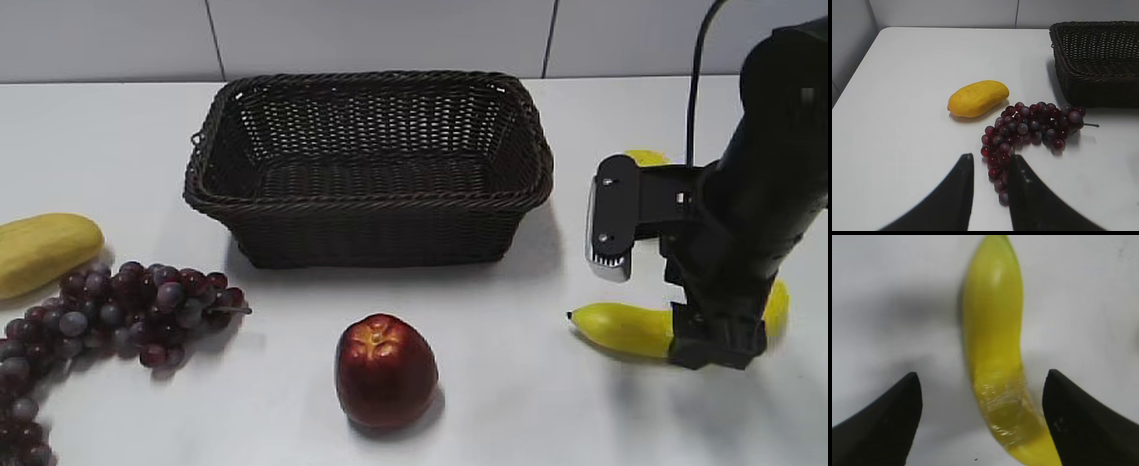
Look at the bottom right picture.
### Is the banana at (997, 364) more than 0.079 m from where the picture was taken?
yes

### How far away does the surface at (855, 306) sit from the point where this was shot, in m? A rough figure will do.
The z-distance from the camera to the surface at (855, 306) is 0.14 m.

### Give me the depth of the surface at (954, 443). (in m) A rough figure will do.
In this image, the depth of the surface at (954, 443) is roughly 0.18 m.

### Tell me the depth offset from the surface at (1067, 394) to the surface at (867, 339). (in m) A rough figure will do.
The extra depth of the surface at (867, 339) over the surface at (1067, 394) is 0.05 m.

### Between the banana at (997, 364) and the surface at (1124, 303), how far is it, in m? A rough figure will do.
The distance of the surface at (1124, 303) from the banana at (997, 364) is about 0.10 m.

